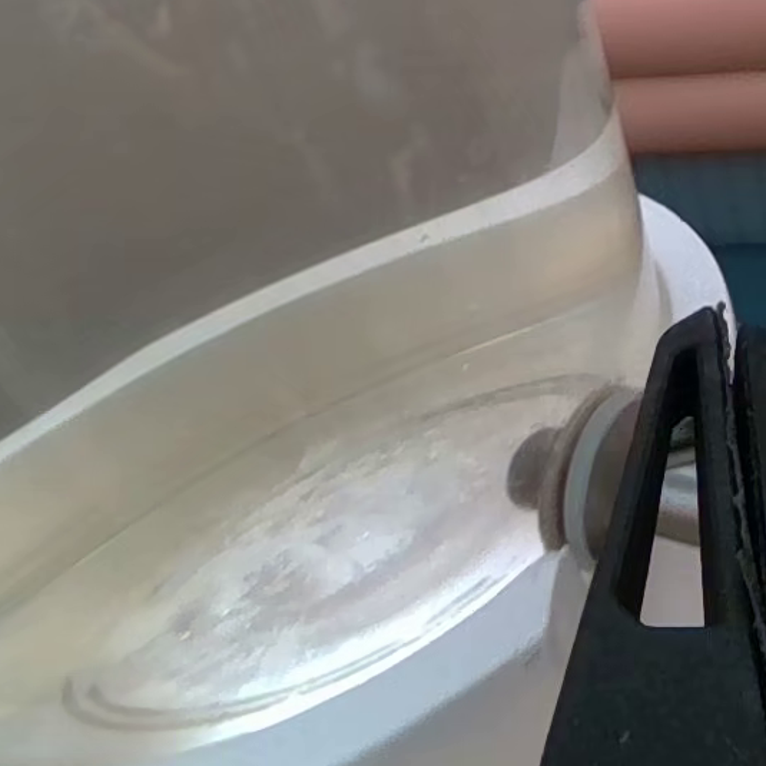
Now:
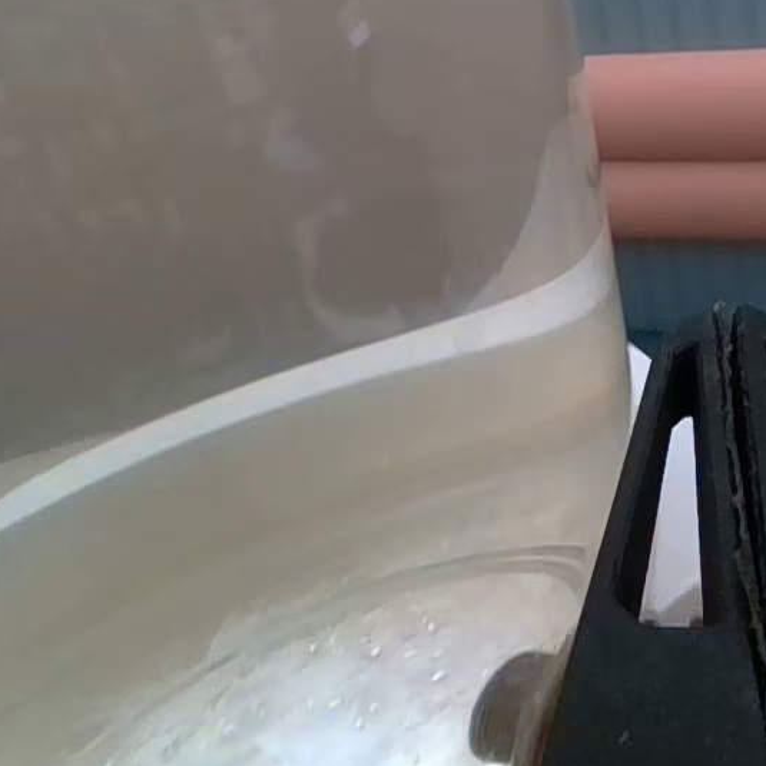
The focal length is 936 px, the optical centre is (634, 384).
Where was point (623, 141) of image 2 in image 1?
[662, 56]
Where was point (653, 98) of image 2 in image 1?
[700, 9]
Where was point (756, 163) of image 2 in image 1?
out of view
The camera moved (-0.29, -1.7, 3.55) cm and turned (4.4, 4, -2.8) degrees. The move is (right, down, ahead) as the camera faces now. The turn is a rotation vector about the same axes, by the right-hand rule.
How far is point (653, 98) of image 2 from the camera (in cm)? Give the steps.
In image 1: (700, 9)
Lens distortion: small
Corrected for the turn = (700, 9) rotated by (-4.4, -4, 2.8) degrees = (650, 93)
Parallax in y = 93 - 98 = -5 px, too small to triangulate
Estimated depth ≈ 101.4 cm
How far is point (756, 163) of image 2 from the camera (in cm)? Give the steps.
In image 1: out of view, so can't triangulate
Estimated depth ≈ 102.3 cm
